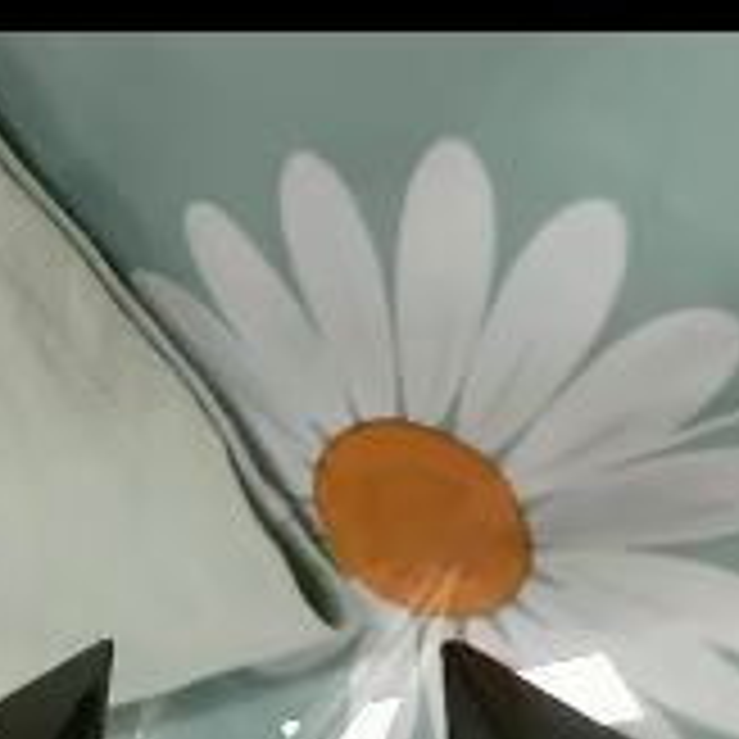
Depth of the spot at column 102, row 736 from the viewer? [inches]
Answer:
Roughly 7.0 inches.
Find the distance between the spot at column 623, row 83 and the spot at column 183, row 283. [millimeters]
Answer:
Roughly 75 millimeters.
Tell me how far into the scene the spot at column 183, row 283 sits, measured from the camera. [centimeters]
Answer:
Roughly 16.9 centimeters.
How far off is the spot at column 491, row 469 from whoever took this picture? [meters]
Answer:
Roughly 0.157 meters.
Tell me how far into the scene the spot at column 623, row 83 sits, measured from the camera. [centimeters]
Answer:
Roughly 12.6 centimeters.
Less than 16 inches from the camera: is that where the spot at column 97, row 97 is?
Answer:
Yep.
